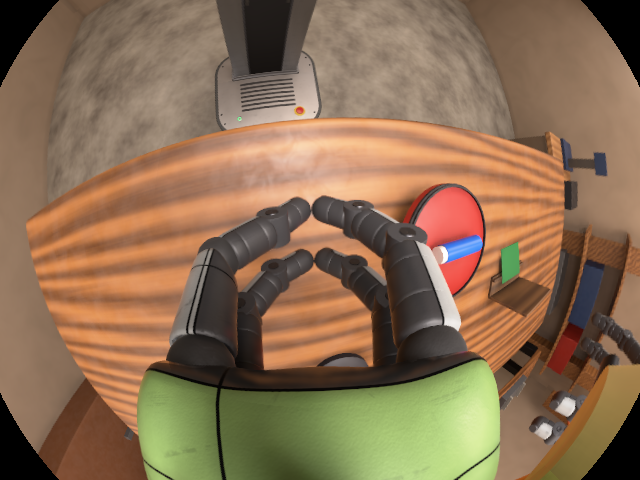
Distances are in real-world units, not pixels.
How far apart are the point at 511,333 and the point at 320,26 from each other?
194.2 centimetres

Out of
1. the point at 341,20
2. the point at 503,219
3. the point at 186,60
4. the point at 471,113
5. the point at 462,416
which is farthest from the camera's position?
the point at 471,113

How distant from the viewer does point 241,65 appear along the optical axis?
602 millimetres

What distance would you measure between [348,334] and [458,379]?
33.2 centimetres

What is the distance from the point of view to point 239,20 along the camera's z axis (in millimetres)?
351

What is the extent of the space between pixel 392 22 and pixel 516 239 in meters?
1.788

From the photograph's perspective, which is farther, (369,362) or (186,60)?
(186,60)

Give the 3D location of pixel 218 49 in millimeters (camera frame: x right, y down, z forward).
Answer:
(-608, -1141, 812)

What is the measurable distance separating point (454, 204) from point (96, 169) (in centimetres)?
172.7

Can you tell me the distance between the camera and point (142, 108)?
30.72 inches

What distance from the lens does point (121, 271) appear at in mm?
227

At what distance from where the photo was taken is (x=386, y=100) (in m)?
1.101

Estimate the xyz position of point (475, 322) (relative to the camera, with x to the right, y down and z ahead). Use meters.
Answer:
(0.404, 0.214, 0.423)

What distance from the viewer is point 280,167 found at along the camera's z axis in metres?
0.258

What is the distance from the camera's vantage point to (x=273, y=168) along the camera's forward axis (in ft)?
0.842

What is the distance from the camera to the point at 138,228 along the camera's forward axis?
22.6cm

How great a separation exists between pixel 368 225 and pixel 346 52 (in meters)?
1.487

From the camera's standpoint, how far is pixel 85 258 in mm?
202

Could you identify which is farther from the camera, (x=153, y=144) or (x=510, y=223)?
(x=153, y=144)

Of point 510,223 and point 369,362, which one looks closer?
point 369,362

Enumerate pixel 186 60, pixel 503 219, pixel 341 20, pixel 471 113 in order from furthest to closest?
pixel 471 113 > pixel 341 20 > pixel 186 60 > pixel 503 219

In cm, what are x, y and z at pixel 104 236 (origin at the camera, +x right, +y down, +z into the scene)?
(-33.3, -0.5, 21.0)

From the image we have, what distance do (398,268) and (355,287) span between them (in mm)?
53
